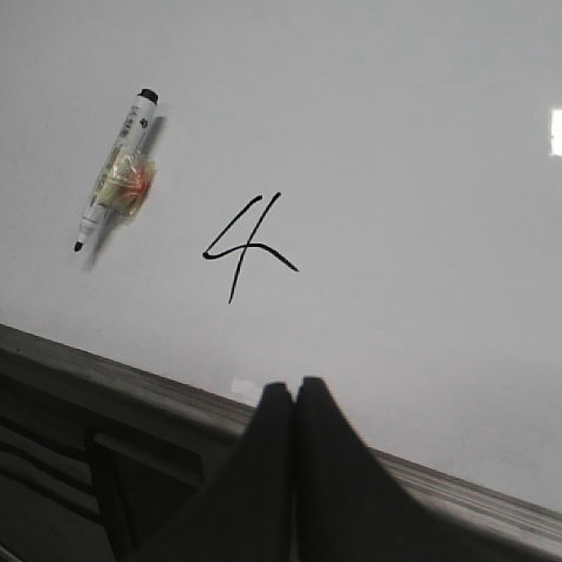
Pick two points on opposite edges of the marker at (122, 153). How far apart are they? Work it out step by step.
True span ≈ 13.3 cm
Endpoints: (80, 248), (151, 91)
Span in the image = √((151 − 80)² + (248 − 91)²) = 172 px
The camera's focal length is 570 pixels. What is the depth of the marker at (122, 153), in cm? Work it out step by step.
Distance from the camera = focal length × true span / span in the image = 570 × 13.3 / 172 = 44.1 cm
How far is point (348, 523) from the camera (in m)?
0.068
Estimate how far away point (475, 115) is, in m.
0.317
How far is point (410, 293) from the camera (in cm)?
30.7
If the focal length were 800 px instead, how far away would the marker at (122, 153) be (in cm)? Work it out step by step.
Distance from the camera = focal length × true span / span in the image = 800 × 13.3 / 172 = 61.9 cm
